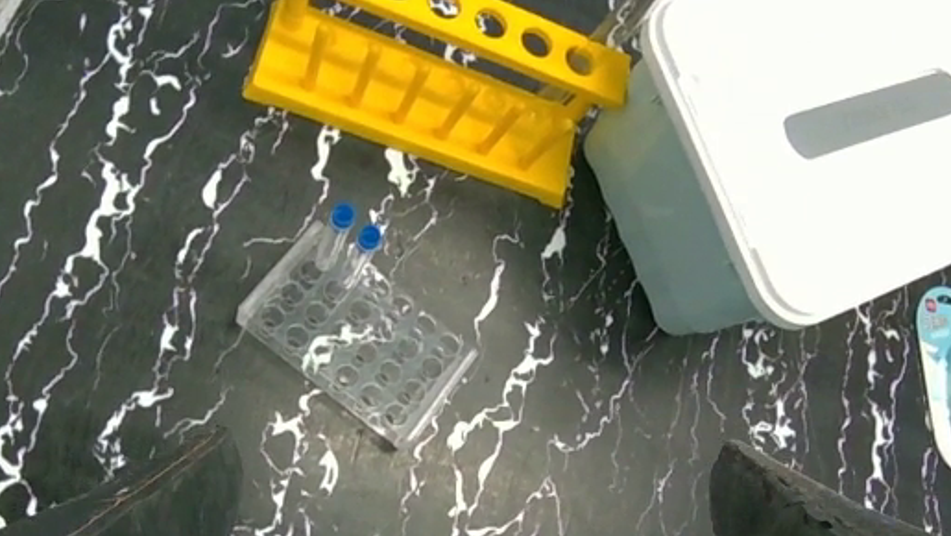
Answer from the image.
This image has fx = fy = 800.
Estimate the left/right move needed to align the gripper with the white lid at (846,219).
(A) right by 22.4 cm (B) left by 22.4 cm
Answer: (A)
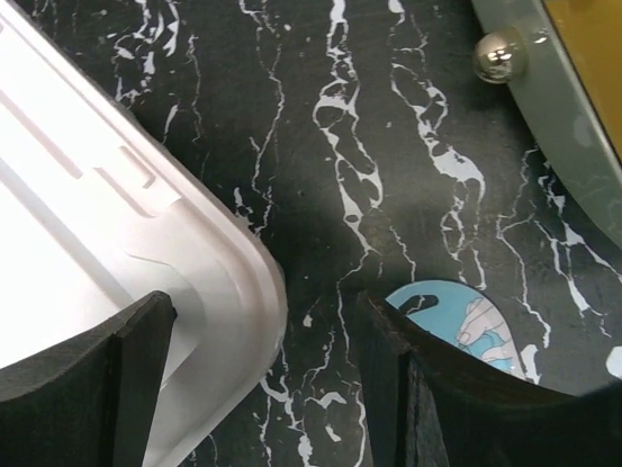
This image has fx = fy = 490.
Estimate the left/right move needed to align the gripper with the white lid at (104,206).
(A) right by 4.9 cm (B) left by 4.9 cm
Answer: (B)
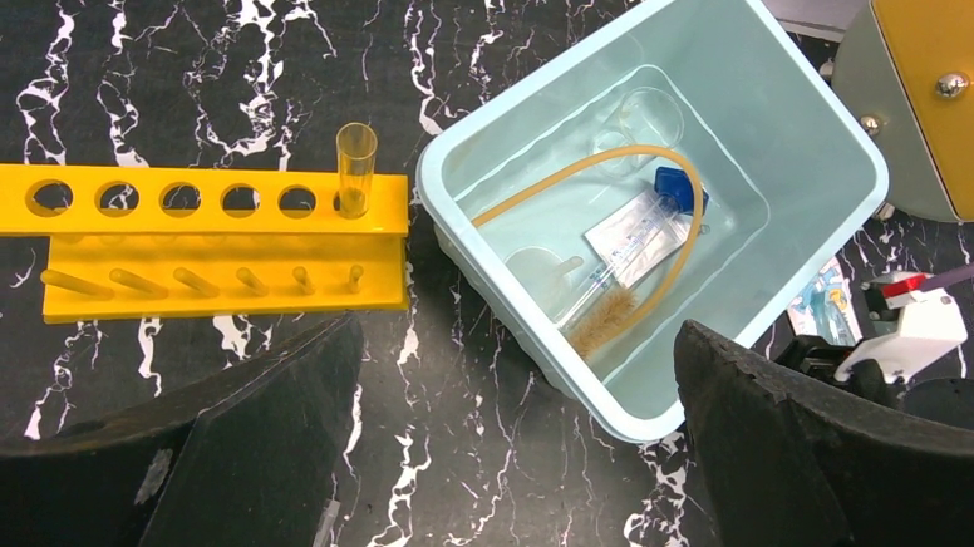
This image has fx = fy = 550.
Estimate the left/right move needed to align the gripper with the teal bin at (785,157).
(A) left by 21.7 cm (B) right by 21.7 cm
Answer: (B)
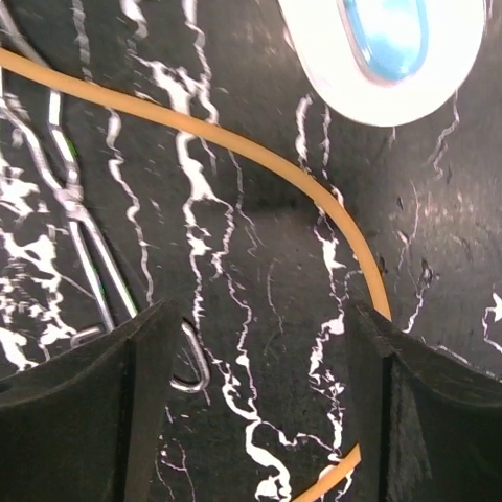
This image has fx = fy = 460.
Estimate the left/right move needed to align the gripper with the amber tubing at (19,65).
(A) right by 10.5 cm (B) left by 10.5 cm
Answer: (B)
